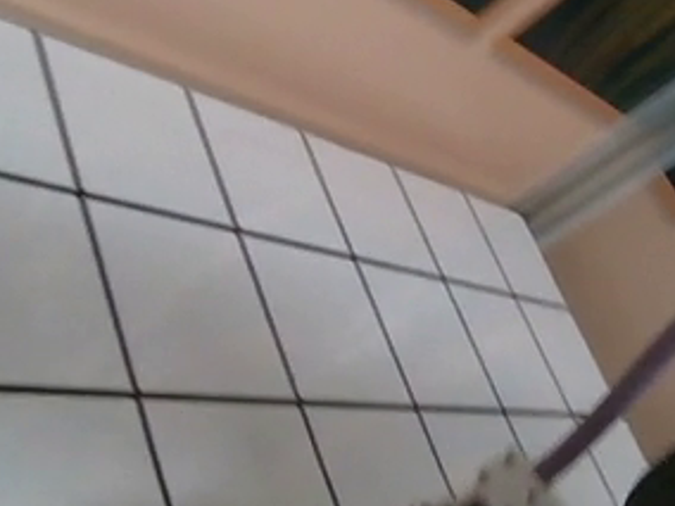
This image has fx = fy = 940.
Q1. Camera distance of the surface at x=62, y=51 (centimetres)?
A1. 46.7 centimetres

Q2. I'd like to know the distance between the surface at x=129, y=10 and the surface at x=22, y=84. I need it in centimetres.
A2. 10.5 centimetres

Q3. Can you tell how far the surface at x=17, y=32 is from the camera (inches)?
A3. 17.6 inches

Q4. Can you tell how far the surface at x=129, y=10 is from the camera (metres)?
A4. 0.513 metres

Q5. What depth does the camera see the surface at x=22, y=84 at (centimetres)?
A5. 42.9 centimetres

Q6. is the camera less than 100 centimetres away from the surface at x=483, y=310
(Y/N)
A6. Y

